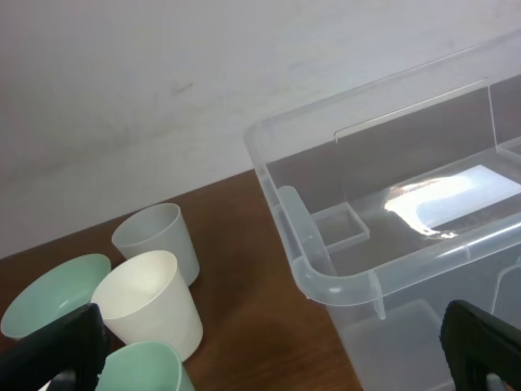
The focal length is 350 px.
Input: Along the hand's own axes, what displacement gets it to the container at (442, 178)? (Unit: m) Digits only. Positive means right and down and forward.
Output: 0.20, 0.10, 0.32
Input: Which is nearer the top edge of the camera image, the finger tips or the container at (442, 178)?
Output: The container at (442, 178).
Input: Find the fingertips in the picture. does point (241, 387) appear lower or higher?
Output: Lower.
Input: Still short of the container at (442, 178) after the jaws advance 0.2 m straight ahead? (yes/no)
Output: Yes.
